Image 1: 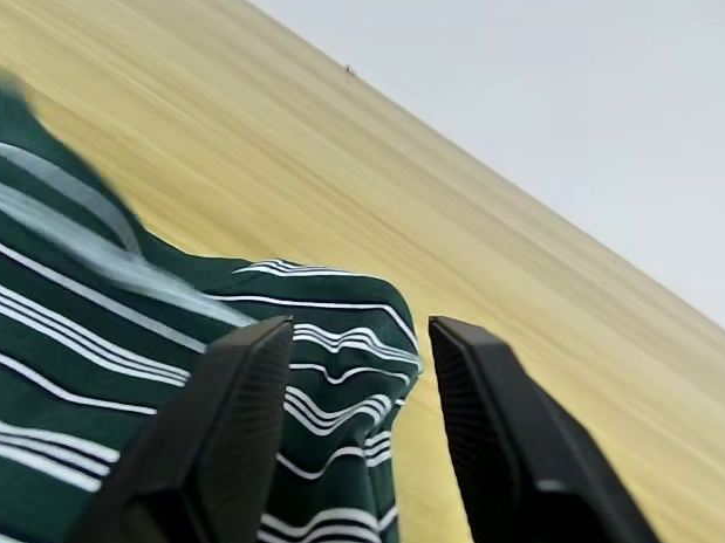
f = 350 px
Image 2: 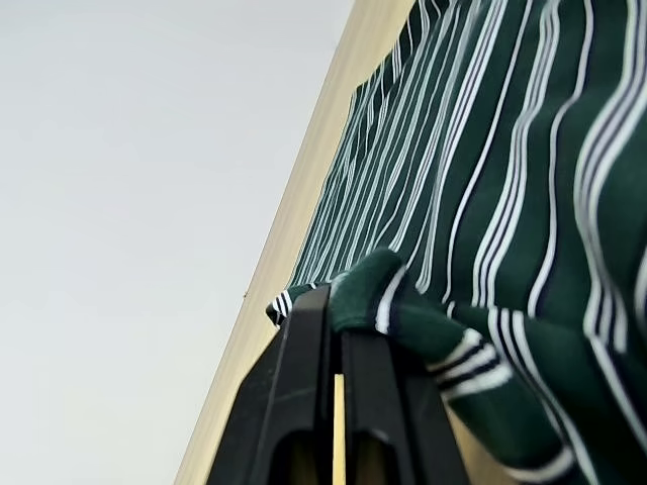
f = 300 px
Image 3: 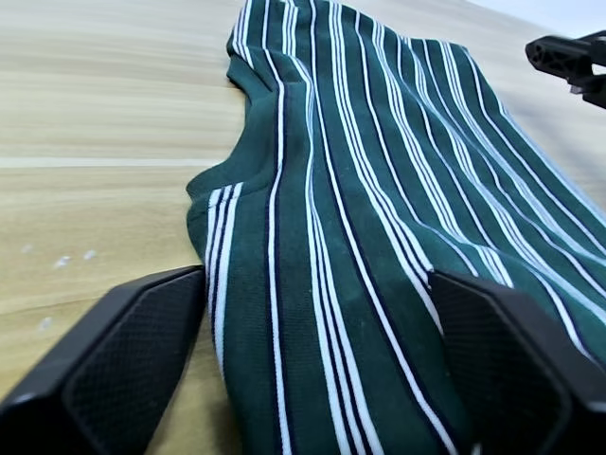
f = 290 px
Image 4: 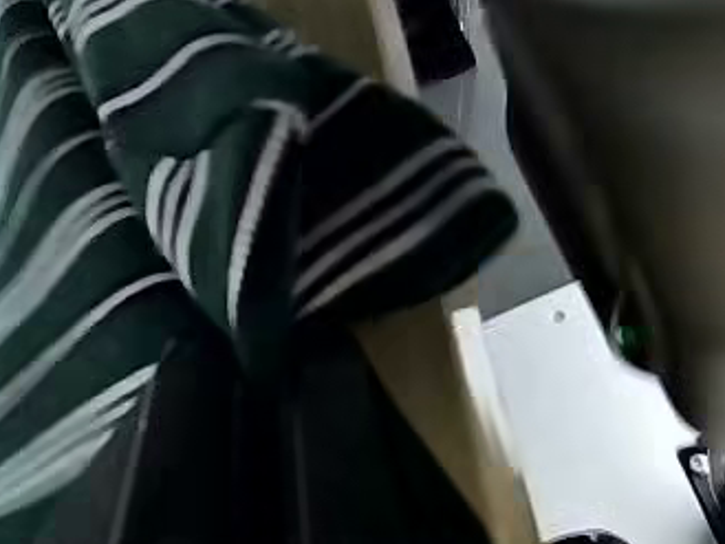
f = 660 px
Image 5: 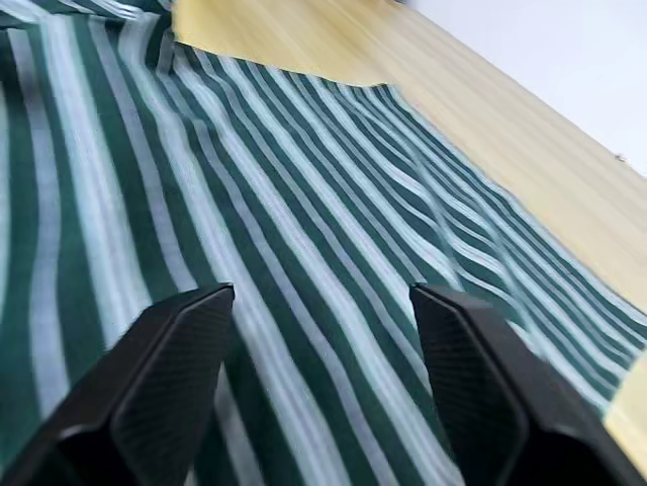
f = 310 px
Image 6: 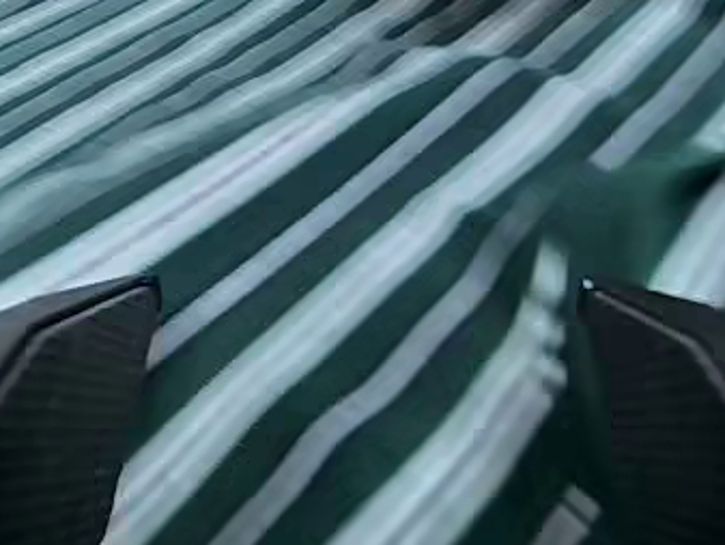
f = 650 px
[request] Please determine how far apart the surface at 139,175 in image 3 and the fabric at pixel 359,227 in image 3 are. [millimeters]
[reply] around 95 mm
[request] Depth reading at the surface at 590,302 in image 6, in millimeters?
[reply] around 91 mm
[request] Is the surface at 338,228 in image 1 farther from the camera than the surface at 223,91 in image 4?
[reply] yes
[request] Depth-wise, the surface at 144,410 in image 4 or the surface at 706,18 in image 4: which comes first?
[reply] the surface at 144,410 in image 4
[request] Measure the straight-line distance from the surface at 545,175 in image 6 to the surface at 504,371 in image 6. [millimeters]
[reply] around 54 mm
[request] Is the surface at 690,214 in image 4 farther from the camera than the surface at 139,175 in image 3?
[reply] yes
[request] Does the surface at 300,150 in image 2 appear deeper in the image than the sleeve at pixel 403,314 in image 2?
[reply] yes
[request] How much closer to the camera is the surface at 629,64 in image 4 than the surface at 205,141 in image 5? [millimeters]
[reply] 34 mm
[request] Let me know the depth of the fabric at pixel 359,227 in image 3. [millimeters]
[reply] around 114 mm
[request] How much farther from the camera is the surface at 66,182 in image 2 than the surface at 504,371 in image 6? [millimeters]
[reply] 484 mm
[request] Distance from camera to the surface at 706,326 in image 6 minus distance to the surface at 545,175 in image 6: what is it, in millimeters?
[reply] around -81 mm
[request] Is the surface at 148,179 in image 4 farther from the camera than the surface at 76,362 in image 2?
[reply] no
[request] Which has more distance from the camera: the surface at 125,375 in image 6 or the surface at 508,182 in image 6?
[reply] the surface at 508,182 in image 6
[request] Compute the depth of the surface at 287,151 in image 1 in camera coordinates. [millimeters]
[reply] around 288 mm
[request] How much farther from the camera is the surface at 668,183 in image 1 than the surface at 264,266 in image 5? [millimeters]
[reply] 312 mm
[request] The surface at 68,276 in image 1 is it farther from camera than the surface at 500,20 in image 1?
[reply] no
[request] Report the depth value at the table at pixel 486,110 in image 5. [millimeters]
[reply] around 420 mm
